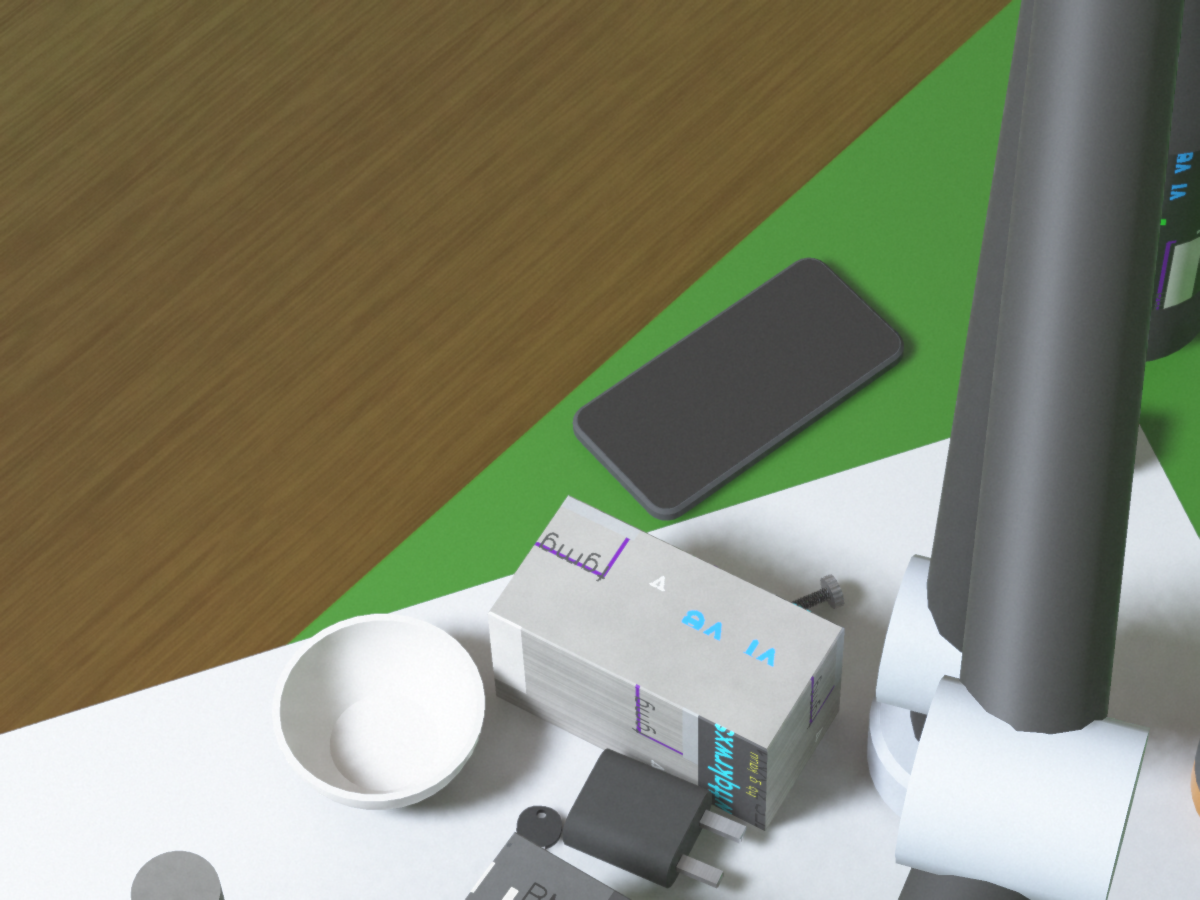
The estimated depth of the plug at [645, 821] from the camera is 1.41 m.
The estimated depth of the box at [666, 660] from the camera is 1.40 m.
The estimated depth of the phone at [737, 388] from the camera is 1.54 m.
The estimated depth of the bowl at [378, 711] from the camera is 1.46 m.
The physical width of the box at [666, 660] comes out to 0.09 m.
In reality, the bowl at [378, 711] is 0.09 m wide.
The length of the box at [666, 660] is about 0.14 m.
